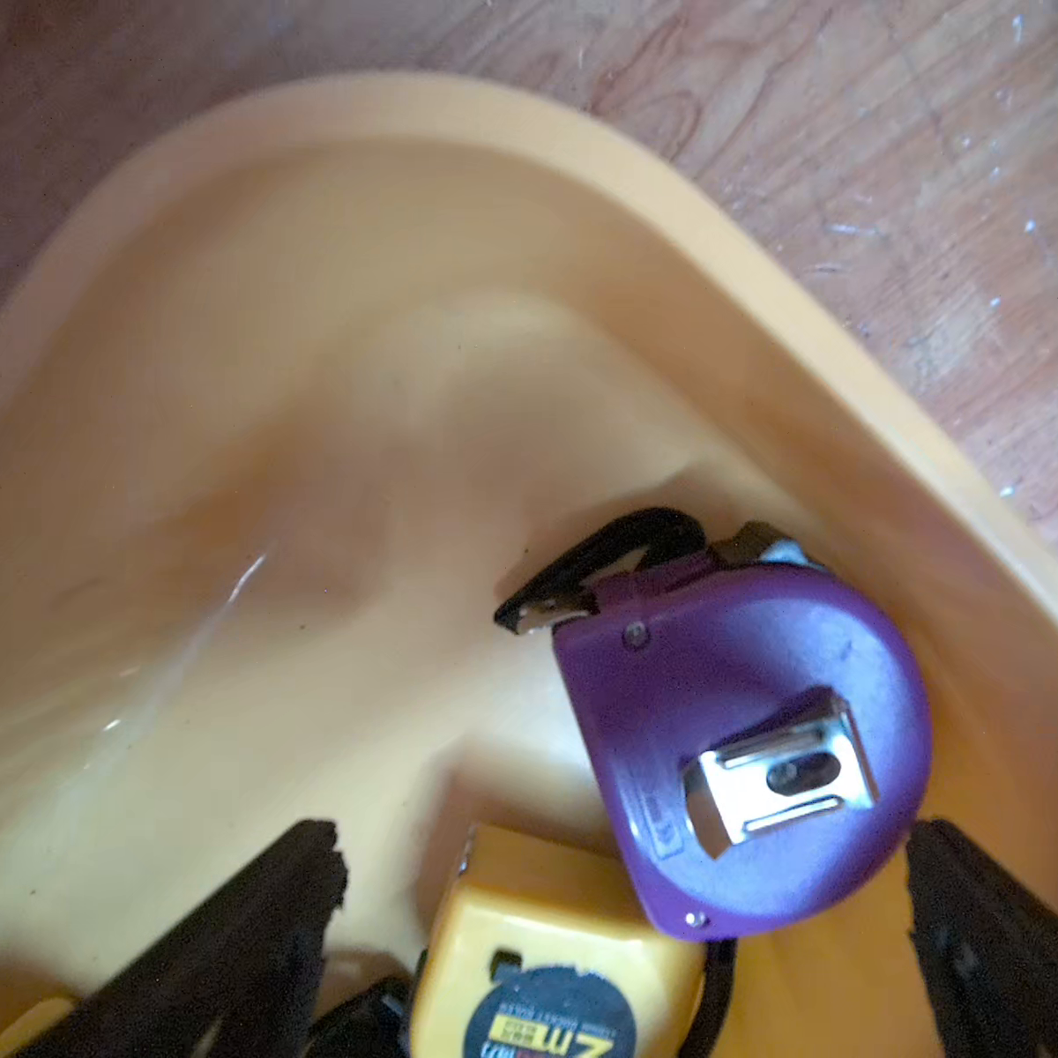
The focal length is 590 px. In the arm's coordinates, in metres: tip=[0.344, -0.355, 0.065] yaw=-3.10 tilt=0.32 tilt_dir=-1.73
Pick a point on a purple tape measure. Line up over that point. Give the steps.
Purple tape measure: pixel (743, 685)
Where the gripper would land: (606, 800)
Offset right in the image ≈ 0.025 m
Offset up in the image ≈ 0.020 m
Image right, in the arm's axes = (cos(yaw), sin(yaw)) = (cos(-3.10), sin(-3.10)) = (-0.999, -0.042)
Image up, in the arm's axes = (-sin(yaw), cos(yaw)) = (0.042, -0.999)
Move = offset right × image right + offset up × image up = 0.025 × (-0.999, -0.042) + 0.020 × (0.042, -0.999) = (-0.024, -0.021) m
Target = tip + move = (0.344, -0.355) + (-0.024, -0.021) = (0.320, -0.376) m
Length of the move = √((-0.024)² + (-0.021)²) = 0.032 m
Already lined up (within 0.02 m)? 0.032 ≥ 0.02, so no
